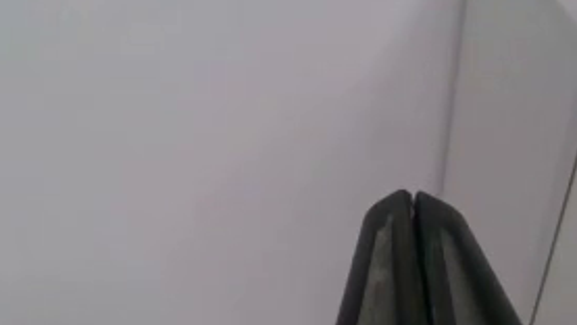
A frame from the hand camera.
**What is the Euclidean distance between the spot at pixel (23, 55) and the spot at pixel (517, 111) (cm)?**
38.1 cm.

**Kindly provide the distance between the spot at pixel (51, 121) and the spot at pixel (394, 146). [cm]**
29.4 cm.

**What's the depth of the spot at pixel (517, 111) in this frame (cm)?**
40.7 cm.

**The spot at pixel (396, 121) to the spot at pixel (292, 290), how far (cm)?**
22.6 cm.

